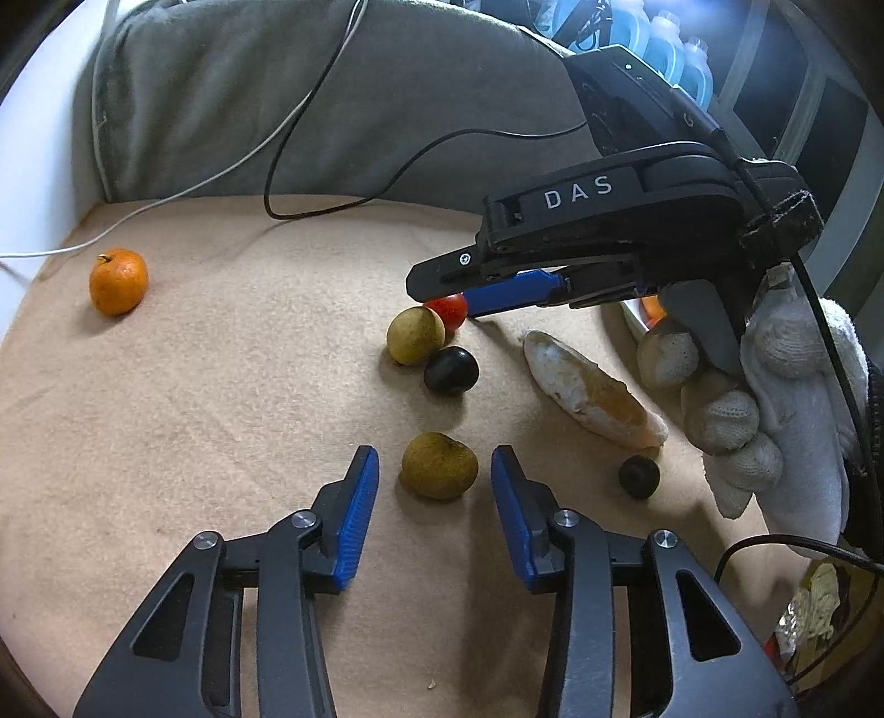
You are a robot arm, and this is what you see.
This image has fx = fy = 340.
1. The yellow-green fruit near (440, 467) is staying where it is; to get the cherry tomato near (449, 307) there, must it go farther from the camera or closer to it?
closer
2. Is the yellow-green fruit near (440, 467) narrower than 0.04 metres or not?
yes
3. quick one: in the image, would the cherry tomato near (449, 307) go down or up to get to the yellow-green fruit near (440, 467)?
down
